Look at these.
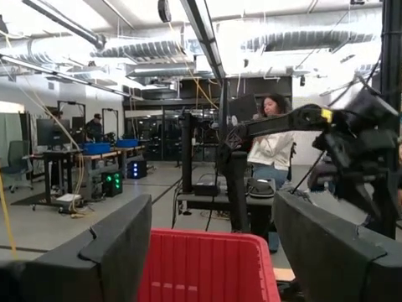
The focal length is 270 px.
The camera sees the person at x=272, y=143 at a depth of 2.26m.
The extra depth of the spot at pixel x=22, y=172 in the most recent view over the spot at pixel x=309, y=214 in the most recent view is 5.12m.
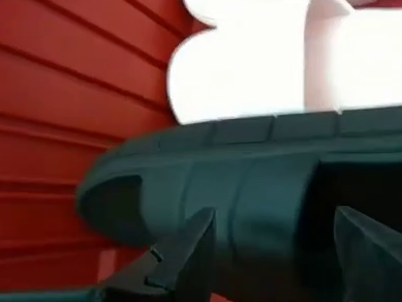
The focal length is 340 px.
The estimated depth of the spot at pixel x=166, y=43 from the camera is 0.27m.
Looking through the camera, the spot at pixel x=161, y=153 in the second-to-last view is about 6.52m away.
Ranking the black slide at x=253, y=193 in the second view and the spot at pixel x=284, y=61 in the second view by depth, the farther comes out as the spot at pixel x=284, y=61 in the second view.
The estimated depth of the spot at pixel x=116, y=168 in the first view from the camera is 5.44m.
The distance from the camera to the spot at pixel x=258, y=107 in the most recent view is 0.18m.
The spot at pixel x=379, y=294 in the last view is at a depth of 0.07m.
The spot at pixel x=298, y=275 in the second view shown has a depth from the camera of 0.13m.
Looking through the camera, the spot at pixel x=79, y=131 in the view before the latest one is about 4.74m away.
